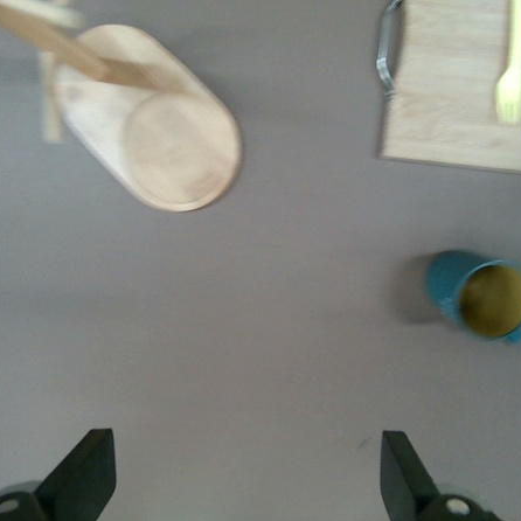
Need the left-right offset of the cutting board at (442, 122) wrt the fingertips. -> Right: 18.9 centimetres
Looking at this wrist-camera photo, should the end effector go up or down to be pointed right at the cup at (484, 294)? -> Up
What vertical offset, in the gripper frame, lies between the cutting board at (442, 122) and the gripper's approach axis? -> Up: 21.0 centimetres
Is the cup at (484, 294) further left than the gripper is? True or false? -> False
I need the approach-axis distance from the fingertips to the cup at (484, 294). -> 35.8 centimetres
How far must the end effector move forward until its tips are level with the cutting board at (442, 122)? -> 34.3 centimetres
